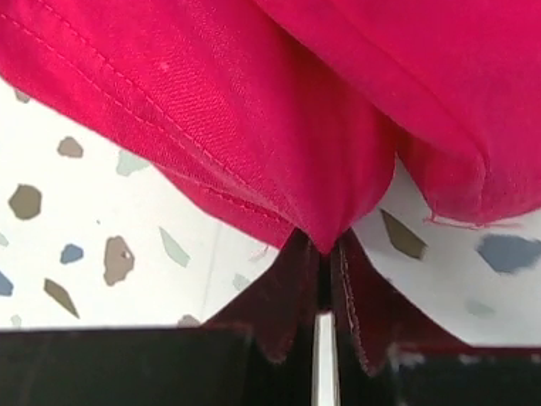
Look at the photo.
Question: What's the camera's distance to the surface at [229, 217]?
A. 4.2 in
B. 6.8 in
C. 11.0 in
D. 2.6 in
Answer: B

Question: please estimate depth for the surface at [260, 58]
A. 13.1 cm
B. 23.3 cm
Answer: A

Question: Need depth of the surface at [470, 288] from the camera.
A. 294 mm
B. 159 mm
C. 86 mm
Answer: B

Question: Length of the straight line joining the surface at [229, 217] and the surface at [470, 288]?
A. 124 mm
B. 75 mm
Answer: B

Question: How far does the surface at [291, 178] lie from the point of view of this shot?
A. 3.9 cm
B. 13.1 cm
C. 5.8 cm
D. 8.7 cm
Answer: B

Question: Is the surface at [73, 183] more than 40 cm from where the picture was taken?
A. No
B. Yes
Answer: A

